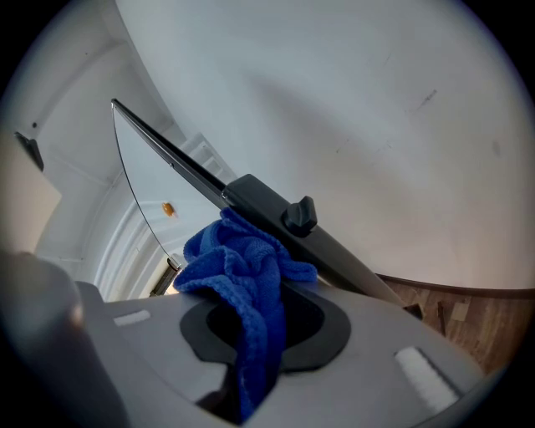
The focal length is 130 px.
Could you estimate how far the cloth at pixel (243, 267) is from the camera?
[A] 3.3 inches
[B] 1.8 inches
[A] 3.3 inches
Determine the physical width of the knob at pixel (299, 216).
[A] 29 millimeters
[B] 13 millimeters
[A] 29 millimeters
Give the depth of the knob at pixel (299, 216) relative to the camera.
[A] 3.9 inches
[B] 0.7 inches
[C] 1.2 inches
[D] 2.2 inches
[A] 3.9 inches
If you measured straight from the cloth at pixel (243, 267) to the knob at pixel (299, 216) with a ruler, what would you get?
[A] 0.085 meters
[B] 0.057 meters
[B] 0.057 meters
